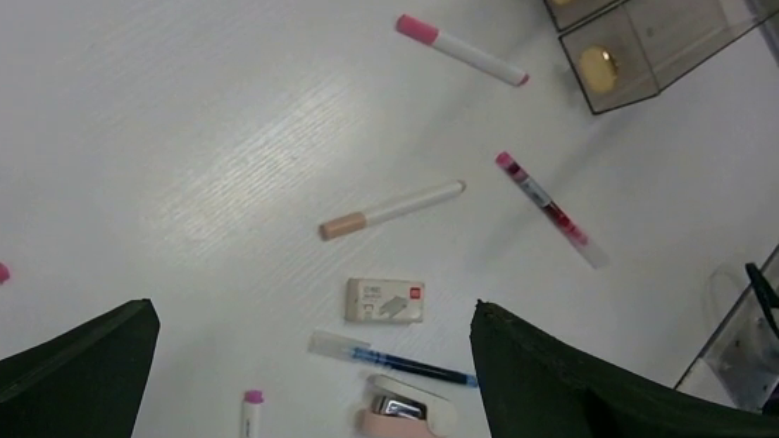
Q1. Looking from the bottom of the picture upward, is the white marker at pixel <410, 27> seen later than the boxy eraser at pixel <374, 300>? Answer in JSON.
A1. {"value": "yes"}

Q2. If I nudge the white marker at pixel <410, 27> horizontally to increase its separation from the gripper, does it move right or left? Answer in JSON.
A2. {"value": "right"}

